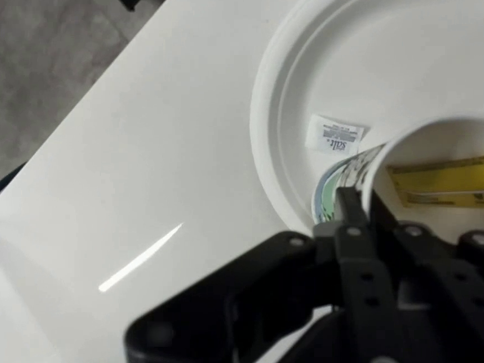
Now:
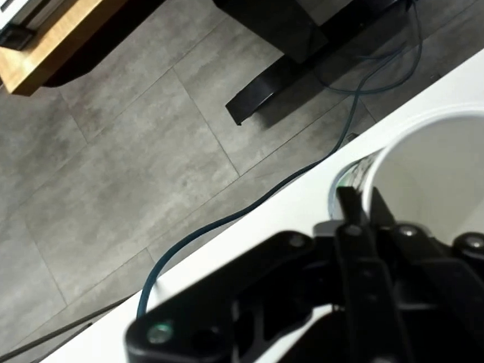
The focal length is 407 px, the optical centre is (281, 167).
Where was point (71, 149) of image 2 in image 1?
out of view
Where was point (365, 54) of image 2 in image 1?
out of view
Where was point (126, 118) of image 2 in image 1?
[10, 16]
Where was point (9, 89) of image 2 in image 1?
out of view
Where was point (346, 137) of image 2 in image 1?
hidden
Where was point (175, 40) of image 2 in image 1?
out of view
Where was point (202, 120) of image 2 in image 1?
[94, 9]
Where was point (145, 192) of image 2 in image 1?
[55, 98]
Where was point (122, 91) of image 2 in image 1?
out of view
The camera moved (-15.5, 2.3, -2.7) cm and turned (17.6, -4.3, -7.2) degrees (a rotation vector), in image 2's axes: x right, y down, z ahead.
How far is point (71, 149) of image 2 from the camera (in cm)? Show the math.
Same point in image 1: out of view, so can't triangulate
Estimated depth: about 157.0 cm
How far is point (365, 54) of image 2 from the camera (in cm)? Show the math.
Same point in image 1: out of view, so can't triangulate
Estimated depth: about 118.9 cm
